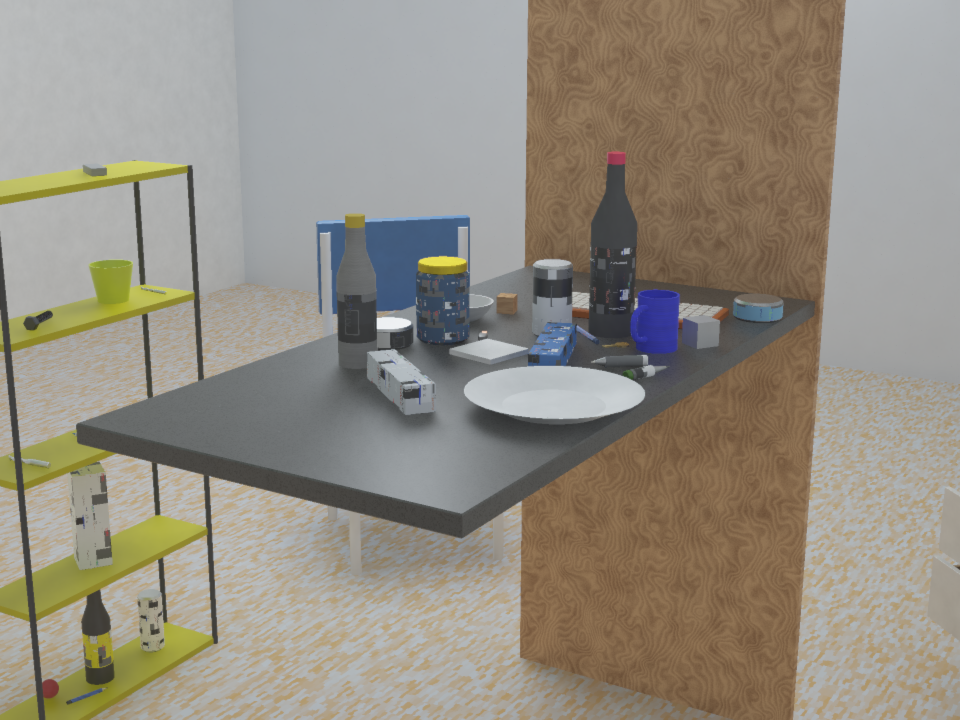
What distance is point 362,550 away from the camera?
3.640m

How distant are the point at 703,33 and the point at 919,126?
2799mm

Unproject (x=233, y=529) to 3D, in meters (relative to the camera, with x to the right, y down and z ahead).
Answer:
(-0.685, 0.471, 3.776)

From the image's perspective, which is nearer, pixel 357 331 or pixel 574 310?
pixel 357 331

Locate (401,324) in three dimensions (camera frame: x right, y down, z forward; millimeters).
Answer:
(-127, -57, 2191)

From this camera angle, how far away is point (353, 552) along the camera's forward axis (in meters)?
3.471

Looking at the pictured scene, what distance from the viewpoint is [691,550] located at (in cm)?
277.3

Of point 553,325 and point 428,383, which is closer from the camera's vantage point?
point 428,383

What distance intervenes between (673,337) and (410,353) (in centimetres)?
41.8

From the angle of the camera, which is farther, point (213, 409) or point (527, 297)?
point (527, 297)

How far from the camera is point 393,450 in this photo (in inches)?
67.31

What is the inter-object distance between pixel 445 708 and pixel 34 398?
2.670 m

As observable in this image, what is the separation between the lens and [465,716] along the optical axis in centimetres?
282.2

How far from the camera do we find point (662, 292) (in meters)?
2.193

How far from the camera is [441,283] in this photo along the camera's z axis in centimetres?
216.8

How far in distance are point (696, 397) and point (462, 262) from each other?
0.711m

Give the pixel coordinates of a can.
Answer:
(394,333)

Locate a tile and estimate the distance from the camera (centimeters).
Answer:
(489,351), 213.4 centimeters

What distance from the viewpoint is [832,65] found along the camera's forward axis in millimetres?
2400
